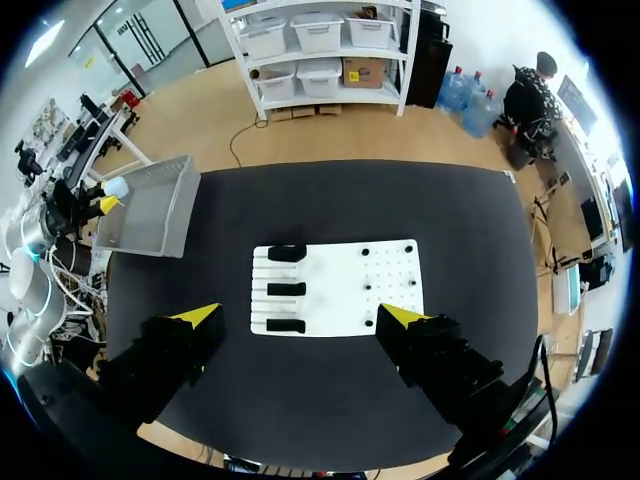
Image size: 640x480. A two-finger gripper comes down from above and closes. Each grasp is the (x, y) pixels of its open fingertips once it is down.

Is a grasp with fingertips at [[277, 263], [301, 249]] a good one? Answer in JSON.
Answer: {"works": false, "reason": "too_narrow"}

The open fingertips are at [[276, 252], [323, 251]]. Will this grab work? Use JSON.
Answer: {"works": false, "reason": "finger_hits_object"}

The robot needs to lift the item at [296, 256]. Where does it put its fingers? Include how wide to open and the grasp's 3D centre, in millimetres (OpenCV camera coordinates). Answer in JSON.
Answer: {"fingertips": [[288, 269], [290, 243]], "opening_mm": 47, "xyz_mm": [-31, 39, 359]}

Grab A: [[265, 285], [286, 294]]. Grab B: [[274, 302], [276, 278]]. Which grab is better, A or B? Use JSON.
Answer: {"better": "B", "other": "finger_hits_object"}

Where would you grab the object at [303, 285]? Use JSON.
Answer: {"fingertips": [[288, 278], [288, 302]]}

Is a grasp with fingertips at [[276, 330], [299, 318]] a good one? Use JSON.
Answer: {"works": false, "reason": "too_narrow"}

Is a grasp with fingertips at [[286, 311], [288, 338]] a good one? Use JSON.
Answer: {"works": true}

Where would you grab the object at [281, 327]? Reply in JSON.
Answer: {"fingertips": [[287, 337], [288, 311]]}

